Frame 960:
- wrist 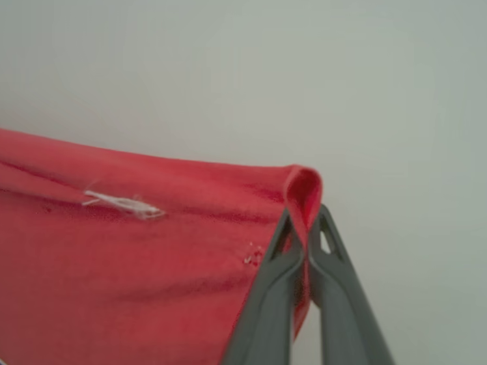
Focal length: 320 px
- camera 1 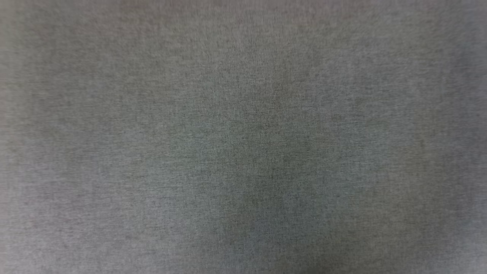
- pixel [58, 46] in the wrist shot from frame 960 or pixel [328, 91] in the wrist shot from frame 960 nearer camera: pixel [328, 91] in the wrist shot from frame 960
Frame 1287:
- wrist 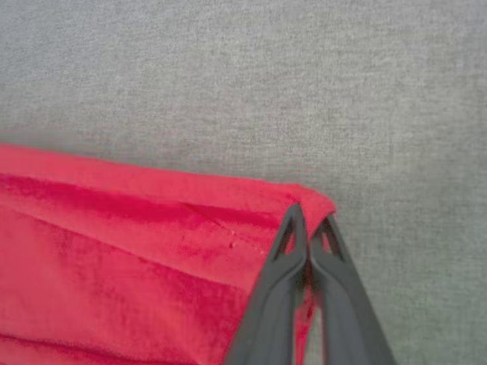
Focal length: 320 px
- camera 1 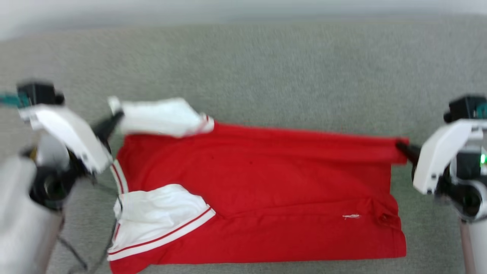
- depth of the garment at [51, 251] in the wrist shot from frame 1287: 21cm
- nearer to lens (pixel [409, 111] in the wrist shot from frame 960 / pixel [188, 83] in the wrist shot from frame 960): pixel [409, 111] in the wrist shot from frame 960
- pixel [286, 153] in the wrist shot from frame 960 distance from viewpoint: 27cm
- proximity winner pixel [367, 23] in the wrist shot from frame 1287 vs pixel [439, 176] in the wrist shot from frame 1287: pixel [439, 176] in the wrist shot from frame 1287
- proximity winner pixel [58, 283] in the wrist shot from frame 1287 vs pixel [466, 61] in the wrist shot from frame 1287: pixel [466, 61] in the wrist shot from frame 1287
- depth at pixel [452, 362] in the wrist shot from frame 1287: 11cm
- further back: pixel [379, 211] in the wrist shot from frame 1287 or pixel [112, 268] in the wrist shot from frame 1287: pixel [112, 268] in the wrist shot from frame 1287
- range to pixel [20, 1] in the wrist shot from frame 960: 31cm
